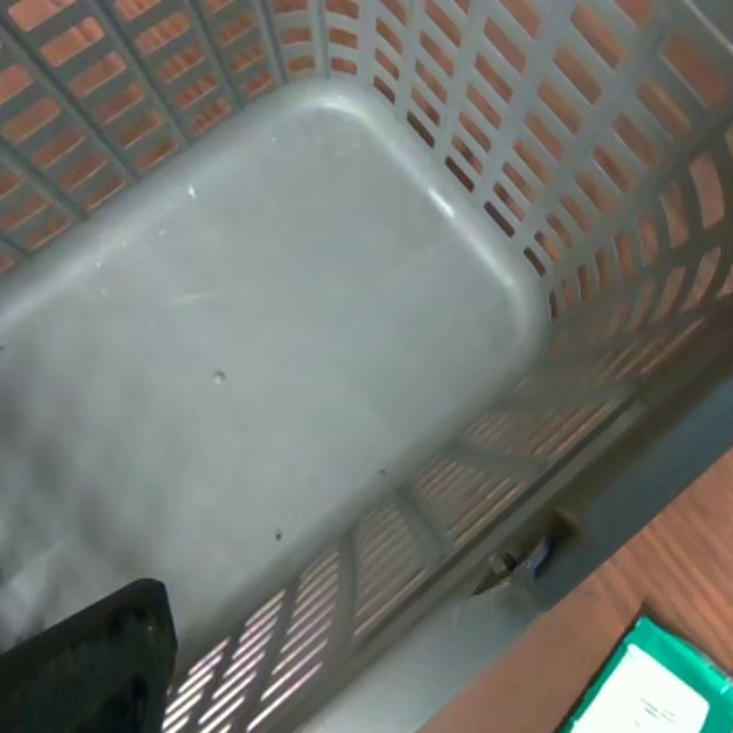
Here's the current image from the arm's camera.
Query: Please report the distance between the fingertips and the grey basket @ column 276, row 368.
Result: Around 327 millimetres.
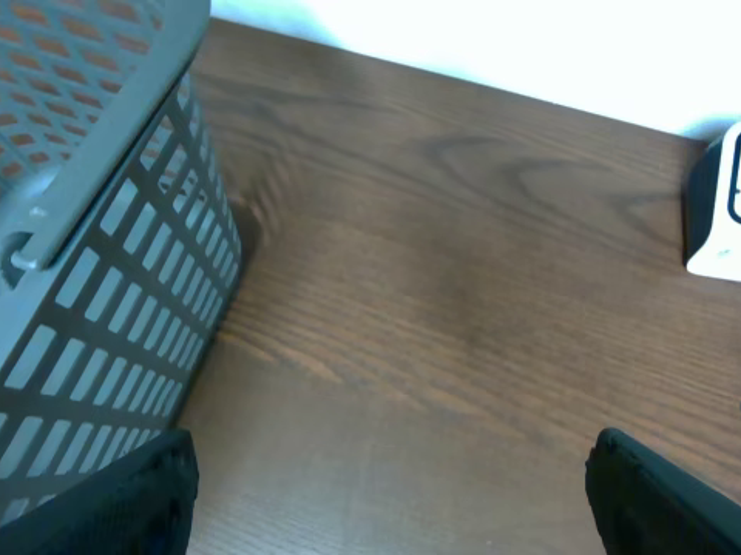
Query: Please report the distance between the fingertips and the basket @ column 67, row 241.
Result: Around 147 millimetres.
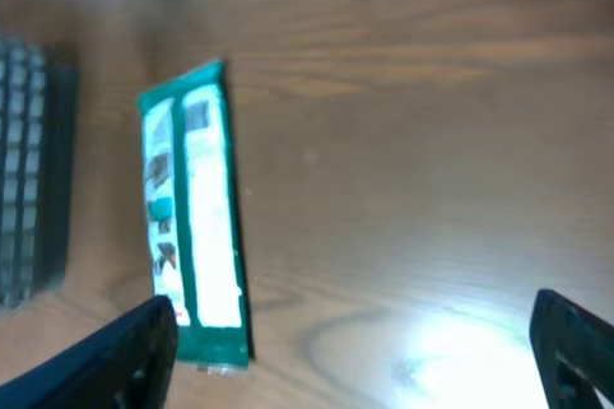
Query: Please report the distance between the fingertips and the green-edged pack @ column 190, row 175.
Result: Around 369 millimetres.
